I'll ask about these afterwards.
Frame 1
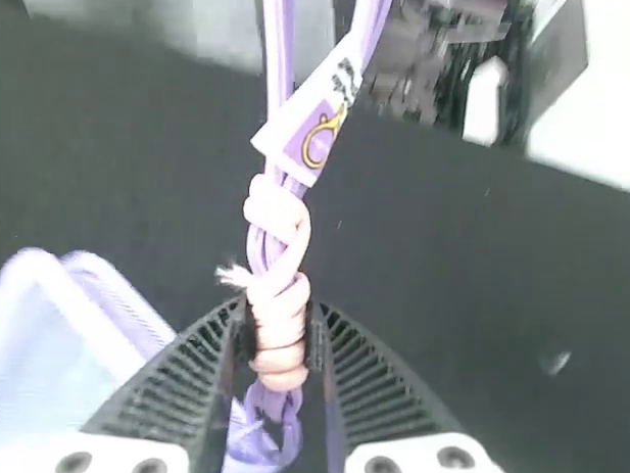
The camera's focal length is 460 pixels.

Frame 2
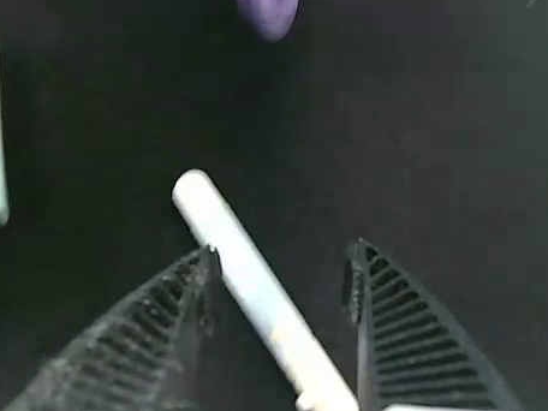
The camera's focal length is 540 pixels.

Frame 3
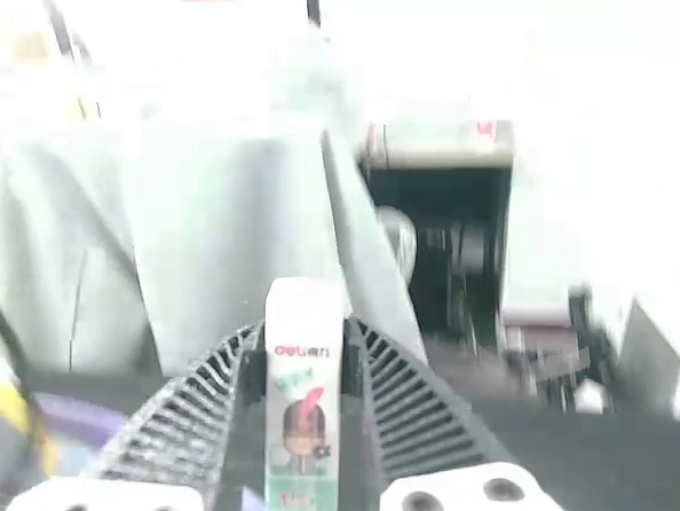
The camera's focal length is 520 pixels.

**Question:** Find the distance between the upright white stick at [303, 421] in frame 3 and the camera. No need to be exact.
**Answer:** ~0.13 metres.

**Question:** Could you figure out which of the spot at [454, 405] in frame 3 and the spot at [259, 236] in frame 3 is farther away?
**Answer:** The spot at [259, 236] in frame 3.

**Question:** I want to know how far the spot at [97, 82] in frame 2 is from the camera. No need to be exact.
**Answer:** ~0.19 metres.

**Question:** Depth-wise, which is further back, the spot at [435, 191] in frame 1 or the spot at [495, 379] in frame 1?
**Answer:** The spot at [435, 191] in frame 1.

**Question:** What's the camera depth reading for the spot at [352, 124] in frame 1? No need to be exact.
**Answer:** ~0.39 metres.

